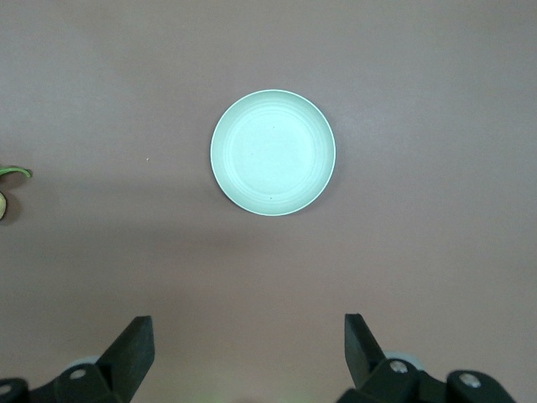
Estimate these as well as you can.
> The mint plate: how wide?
22.7 cm
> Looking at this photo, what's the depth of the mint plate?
60.2 cm
